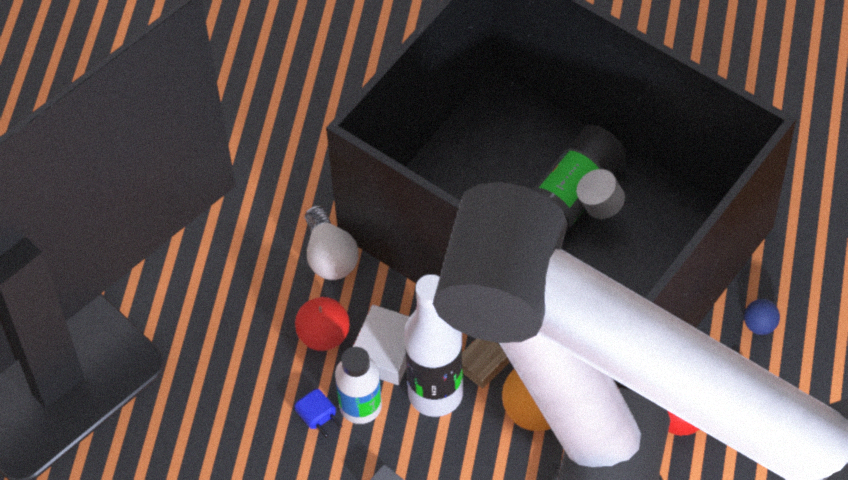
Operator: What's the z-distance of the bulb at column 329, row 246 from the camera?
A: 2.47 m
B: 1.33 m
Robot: A
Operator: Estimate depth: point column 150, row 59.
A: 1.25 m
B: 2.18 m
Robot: B
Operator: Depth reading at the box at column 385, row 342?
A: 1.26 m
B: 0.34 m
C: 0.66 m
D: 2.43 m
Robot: D
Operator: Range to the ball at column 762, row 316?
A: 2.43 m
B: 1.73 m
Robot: A
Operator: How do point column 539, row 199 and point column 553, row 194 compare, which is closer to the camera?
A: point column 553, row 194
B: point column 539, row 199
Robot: B
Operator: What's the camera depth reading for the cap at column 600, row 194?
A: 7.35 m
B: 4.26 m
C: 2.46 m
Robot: C
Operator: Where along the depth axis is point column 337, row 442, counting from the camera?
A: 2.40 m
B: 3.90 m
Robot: A
